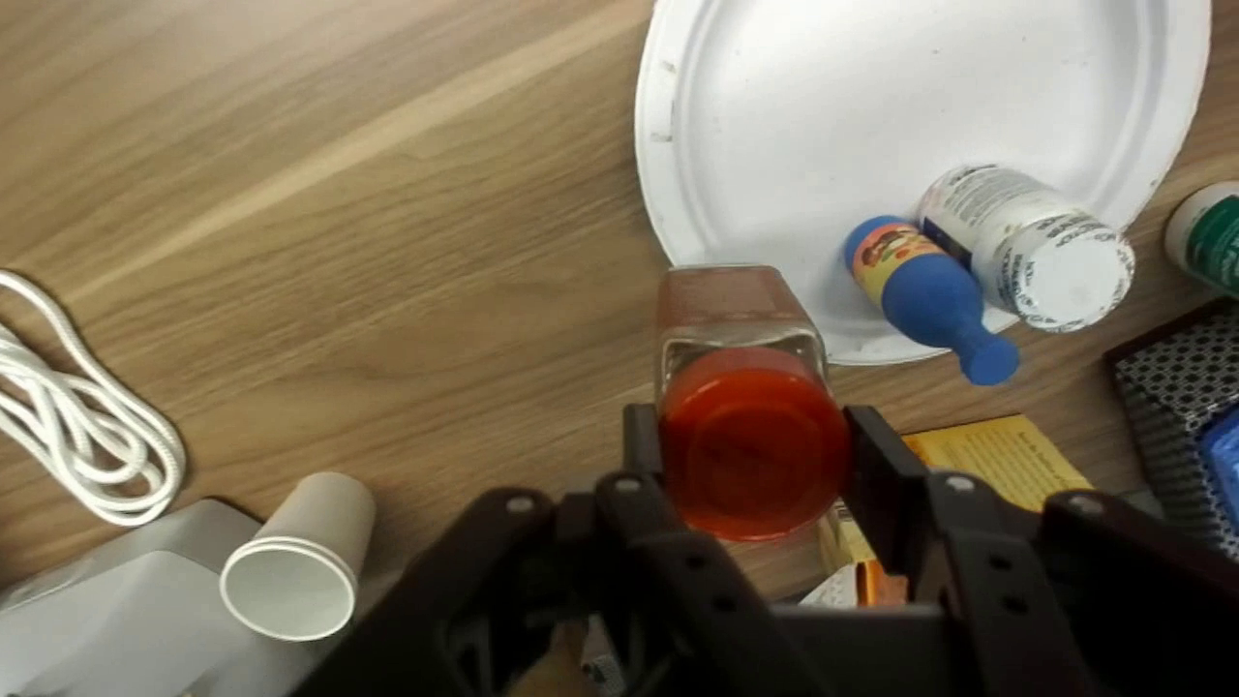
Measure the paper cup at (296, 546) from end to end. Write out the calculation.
Real size ≈ 8.0 cm
Endpoints: (277, 638), (312, 476)
Size in pixels = √((312 − 277)² + (638 − 476)²) = 166 px
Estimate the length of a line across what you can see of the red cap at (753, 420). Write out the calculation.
Real size ≈ 4.4 cm
Endpoints: (747, 347), (763, 538)
Size in pixels = √((763 − 747)² + (538 − 347)²) = 192 px
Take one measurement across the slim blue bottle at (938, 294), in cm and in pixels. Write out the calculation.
Real size ≈ 3.1 cm
Endpoints: (906, 334), (962, 267)
Size in pixels = √((962 − 906)² + (334 − 267)²) = 87 px
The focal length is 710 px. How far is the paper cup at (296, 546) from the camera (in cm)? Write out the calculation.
Distance = focal length × real size ÷ size in pixels = 710 × 8.0 ÷ 166 = 34.2 cm
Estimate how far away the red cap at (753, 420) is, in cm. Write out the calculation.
Distance = focal length × real size ÷ size in pixels = 710 × 4.4 ÷ 192 = 16.3 cm
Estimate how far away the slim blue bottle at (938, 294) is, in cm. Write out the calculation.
Distance = focal length × real size ÷ size in pixels = 710 × 3.1 ÷ 87 = 25.3 cm
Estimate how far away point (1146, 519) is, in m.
0.116
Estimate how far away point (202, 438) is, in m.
0.371
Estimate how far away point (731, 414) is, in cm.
15.4
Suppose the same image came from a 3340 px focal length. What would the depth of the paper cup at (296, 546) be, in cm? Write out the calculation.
Distance = focal length × real size ÷ size in pixels = 3340 × 8.0 ÷ 166 = 161.0 cm
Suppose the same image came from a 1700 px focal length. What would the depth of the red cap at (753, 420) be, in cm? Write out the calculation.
Distance = focal length × real size ÷ size in pixels = 1700 × 4.4 ÷ 192 = 39.0 cm
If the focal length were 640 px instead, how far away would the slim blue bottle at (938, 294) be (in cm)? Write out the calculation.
Distance = focal length × real size ÷ size in pixels = 640 × 3.1 ÷ 87 = 22.8 cm
